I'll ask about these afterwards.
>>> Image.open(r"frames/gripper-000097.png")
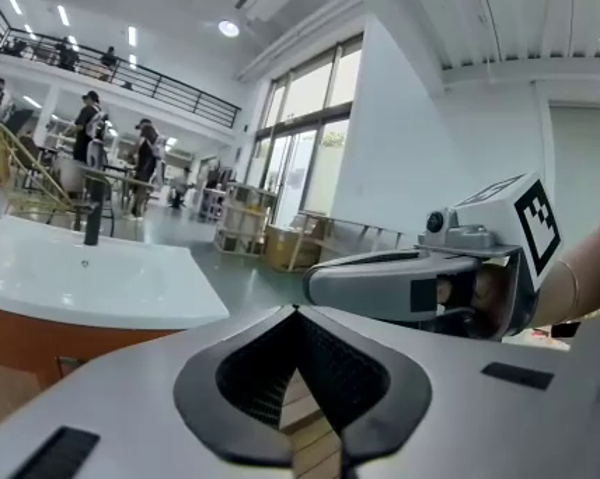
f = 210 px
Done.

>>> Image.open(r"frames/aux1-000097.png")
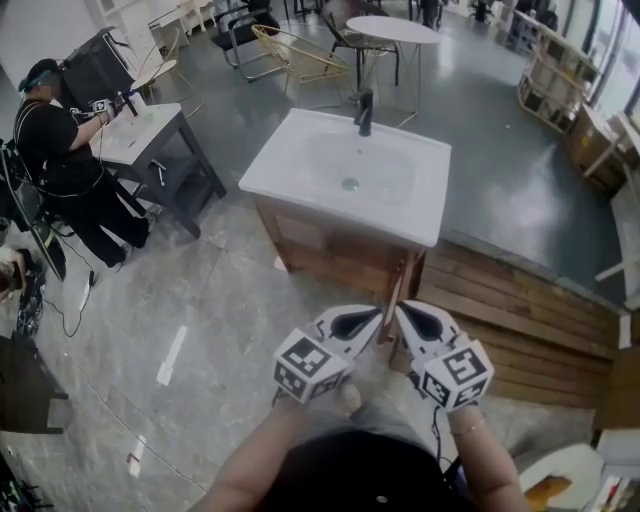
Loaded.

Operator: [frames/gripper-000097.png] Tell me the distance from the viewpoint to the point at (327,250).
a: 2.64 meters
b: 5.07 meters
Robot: a
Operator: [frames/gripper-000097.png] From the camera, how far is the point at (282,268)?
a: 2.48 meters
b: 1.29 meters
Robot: a
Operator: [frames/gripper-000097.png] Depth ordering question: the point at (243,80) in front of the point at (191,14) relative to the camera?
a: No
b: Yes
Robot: a
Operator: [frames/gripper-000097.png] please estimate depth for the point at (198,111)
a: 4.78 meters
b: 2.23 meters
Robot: a
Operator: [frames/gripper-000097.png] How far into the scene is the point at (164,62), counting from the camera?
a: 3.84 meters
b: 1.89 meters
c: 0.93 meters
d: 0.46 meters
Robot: a
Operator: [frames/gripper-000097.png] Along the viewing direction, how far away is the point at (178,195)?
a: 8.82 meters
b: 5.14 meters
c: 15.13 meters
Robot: b
